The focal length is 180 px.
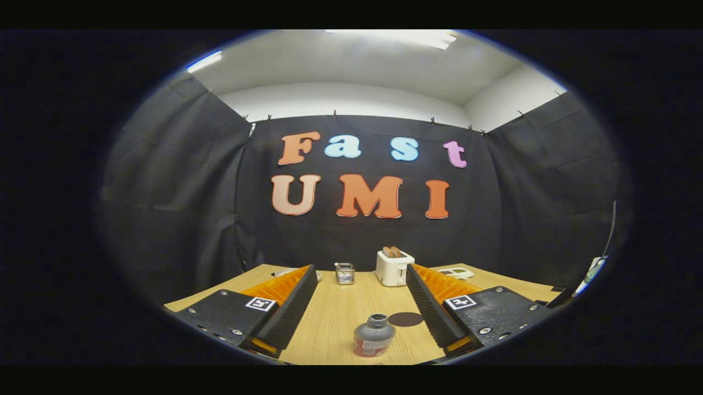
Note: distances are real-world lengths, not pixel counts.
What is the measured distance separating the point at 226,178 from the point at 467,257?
177.1cm

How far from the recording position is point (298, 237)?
41.39 inches

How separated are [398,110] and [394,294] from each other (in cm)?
152.3

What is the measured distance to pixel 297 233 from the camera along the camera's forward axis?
1054mm

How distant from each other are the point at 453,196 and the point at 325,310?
1052 mm

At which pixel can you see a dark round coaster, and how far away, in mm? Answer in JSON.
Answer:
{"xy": [406, 319], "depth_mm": 439}

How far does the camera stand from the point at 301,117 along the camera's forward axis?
3.794 ft

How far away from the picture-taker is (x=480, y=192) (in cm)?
105.7

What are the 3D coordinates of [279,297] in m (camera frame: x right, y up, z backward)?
(-0.047, -0.066, -0.090)

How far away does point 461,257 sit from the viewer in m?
1.017

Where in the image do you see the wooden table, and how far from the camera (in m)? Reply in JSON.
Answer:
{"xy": [340, 312], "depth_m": 0.501}

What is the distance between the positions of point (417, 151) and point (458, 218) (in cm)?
57.9

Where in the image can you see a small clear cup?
(345, 272)

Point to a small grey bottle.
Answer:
(374, 335)

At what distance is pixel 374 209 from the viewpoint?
1063 millimetres

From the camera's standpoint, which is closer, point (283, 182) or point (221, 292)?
point (221, 292)

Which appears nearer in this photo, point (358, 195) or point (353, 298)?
point (353, 298)

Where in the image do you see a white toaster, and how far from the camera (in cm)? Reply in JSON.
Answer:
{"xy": [394, 267], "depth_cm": 71.7}

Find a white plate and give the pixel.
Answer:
(285, 271)

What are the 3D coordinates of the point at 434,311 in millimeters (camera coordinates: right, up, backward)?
(42, -66, -73)

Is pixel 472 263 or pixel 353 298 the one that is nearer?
pixel 353 298

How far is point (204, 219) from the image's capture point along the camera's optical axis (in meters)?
0.828

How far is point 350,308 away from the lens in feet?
1.784
